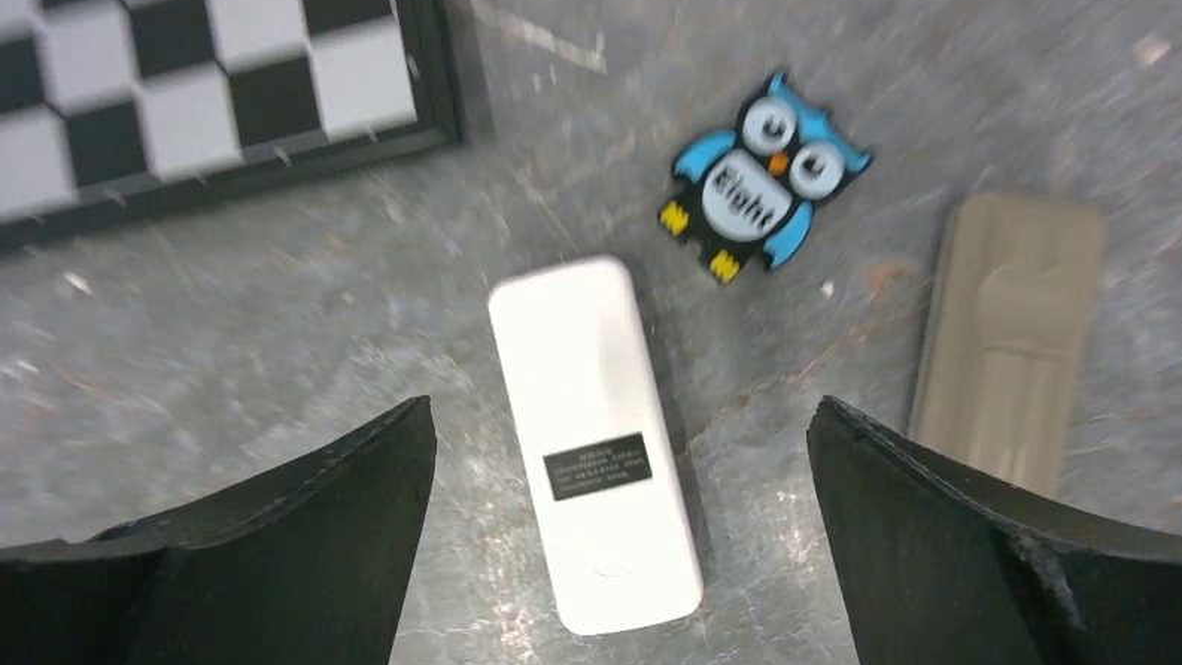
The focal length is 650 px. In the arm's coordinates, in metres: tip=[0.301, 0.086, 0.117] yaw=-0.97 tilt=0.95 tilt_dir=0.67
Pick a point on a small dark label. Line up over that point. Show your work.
Small dark label: pixel (602, 465)
Going straight down, the gripper lands at: (648, 398)
Gap right in the image: about -0.016 m
Gap up in the image: about -0.024 m
Image right, in the arm's axes = (cos(yaw), sin(yaw)) = (cos(-0.97), sin(-0.97)) = (0.565, -0.825)
Image up, in the arm's axes = (-sin(yaw), cos(yaw)) = (0.825, 0.565)
Move = gap right * image right + gap up * image up = -0.016 * (0.565, -0.825) + (-0.024) * (0.825, 0.565) = (-0.029, 0.000) m
Goal = tip + move = (0.301, 0.086) + (-0.029, 0.000) = (0.272, 0.086) m
Length of the move = sqrt((-0.029)^2 + 0.000^2) = 0.029 m
Lined up to begin with (within 0.02 m)? 0.029 >= 0.02, so no
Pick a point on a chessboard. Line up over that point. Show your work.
Chessboard: pixel (198, 90)
Going straight down, the gripper lands at: (648, 398)
Gap right in the image: about -0.173 m
Gap up in the image: about 0.119 m
Image right, in the arm's axes = (cos(yaw), sin(yaw)) = (cos(-0.97), sin(-0.97)) = (0.565, -0.825)
Image up, in the arm's axes = (-sin(yaw), cos(yaw)) = (0.825, 0.565)
Move = gap right * image right + gap up * image up = -0.173 * (0.565, -0.825) + 0.119 * (0.825, 0.565) = (0.000, 0.210) m
Goal = tip + move = (0.301, 0.086) + (0.000, 0.210) = (0.301, 0.296) m
Length of the move = sqrt(0.000^2 + 0.210^2) = 0.210 m
Lined up to begin with (within 0.02 m)? 0.210 >= 0.02, so no
